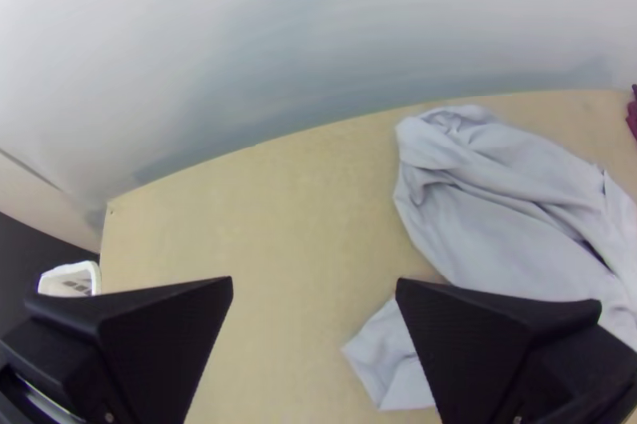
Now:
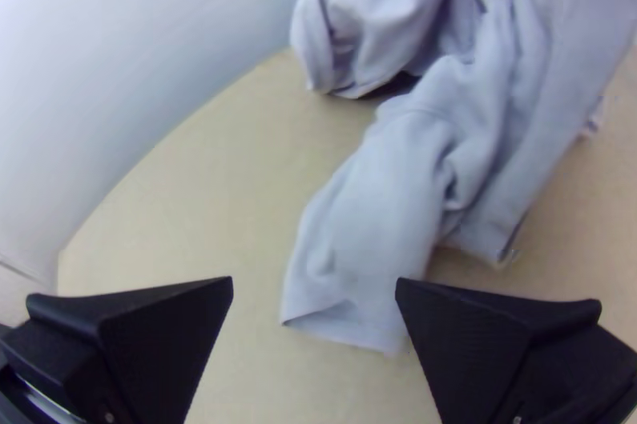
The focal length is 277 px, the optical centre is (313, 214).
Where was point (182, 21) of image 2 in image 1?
[340, 5]
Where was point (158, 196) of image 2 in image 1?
[272, 214]
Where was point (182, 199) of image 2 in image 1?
[305, 237]
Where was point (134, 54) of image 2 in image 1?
[269, 19]
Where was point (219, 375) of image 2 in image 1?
[311, 413]
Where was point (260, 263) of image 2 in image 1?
[380, 344]
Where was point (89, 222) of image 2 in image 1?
[162, 184]
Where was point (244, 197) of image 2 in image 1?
[380, 275]
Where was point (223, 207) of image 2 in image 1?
[354, 274]
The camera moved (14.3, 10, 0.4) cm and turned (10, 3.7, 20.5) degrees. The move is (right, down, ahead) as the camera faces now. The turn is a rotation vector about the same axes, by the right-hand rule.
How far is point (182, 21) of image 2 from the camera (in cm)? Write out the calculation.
Match in image 1: (340, 5)
Lens distortion: too large to triangulate
Depth by eye ≈ 34.0 cm
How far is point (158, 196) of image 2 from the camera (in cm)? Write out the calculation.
Match in image 1: (272, 214)
Lens distortion: too large to triangulate
Depth by eye ≈ 31.6 cm
